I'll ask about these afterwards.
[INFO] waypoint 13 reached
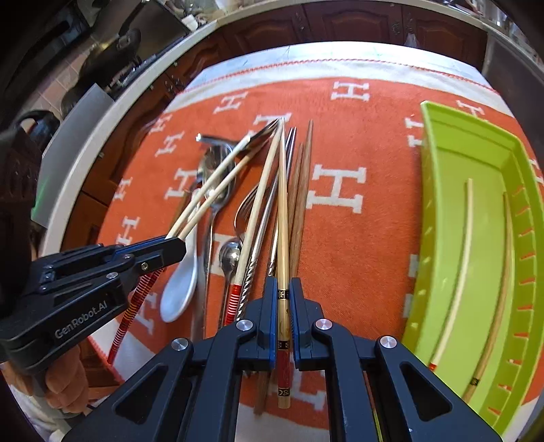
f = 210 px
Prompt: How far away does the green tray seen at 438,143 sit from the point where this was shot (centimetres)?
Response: about 14.1 centimetres

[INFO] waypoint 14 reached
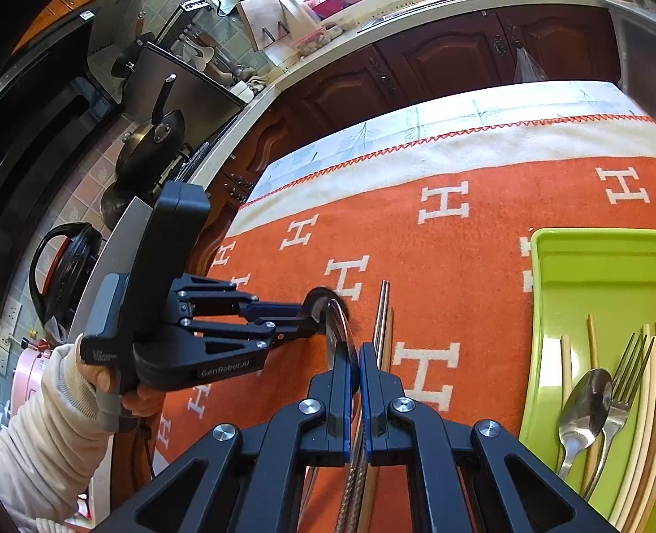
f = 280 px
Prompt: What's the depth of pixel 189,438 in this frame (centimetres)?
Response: about 26.3 centimetres

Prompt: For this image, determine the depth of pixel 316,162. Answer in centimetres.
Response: about 42.7 centimetres

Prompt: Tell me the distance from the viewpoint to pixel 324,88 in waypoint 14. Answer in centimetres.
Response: about 75.2 centimetres

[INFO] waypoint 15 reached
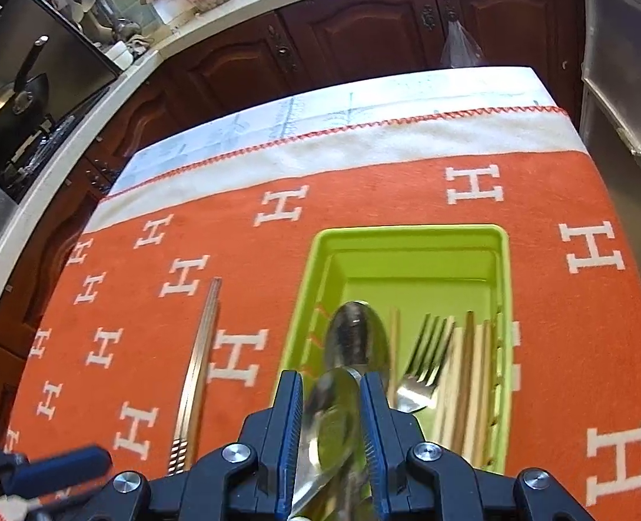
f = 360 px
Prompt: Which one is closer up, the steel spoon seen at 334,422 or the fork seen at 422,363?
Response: the steel spoon

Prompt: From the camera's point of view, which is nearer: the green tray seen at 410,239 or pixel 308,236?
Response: the green tray seen at 410,239

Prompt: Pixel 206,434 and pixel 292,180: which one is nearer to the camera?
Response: pixel 206,434

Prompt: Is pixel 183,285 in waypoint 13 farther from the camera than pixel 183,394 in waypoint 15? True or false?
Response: false

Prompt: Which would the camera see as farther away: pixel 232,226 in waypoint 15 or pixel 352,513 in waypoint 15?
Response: pixel 232,226 in waypoint 15

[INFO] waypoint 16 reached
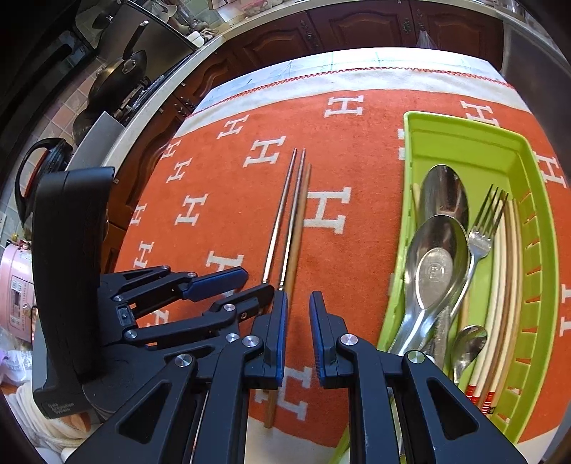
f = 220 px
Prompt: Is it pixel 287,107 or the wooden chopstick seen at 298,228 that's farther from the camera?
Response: pixel 287,107

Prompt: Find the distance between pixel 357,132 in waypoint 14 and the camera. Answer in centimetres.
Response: about 41.3 centimetres

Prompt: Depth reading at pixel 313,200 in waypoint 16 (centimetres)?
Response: about 19.3 centimetres

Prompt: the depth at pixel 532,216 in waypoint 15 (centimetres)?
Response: about 24.1 centimetres

